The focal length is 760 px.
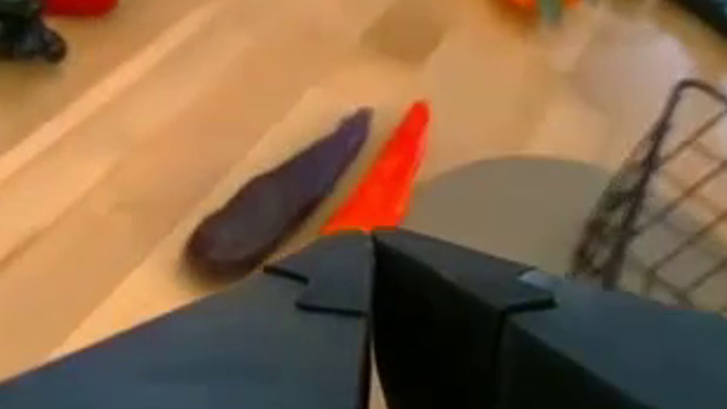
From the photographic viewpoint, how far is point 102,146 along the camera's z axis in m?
0.411

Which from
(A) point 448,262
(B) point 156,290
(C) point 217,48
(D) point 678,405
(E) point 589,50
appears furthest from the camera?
(E) point 589,50

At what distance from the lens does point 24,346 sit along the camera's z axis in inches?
13.61

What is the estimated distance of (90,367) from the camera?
5.3cm

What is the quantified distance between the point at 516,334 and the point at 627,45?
25.27 inches

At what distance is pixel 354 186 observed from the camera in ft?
1.525

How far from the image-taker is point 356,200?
427 mm

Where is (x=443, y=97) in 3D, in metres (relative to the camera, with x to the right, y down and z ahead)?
(0.055, -0.076, 0.538)

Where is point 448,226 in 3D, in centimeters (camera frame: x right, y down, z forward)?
(5.1, 1.3, 48.1)

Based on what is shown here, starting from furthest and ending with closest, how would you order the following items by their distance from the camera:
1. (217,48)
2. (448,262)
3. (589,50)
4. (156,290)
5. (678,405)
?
(589,50) → (217,48) → (156,290) → (448,262) → (678,405)

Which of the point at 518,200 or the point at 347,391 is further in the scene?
the point at 518,200

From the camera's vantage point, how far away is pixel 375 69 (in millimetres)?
525

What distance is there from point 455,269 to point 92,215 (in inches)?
13.44

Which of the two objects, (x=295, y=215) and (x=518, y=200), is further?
(x=518, y=200)

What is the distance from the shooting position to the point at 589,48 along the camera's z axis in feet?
2.079

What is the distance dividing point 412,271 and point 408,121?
15.85 inches

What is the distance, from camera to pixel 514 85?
57.3cm

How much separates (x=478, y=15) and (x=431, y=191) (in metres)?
0.183

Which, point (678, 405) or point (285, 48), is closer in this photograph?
point (678, 405)

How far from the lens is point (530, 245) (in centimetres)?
50.1

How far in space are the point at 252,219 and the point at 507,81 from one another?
0.261m

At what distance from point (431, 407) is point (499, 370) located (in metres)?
0.018

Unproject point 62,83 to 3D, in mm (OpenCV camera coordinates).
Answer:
(-173, -69, 420)
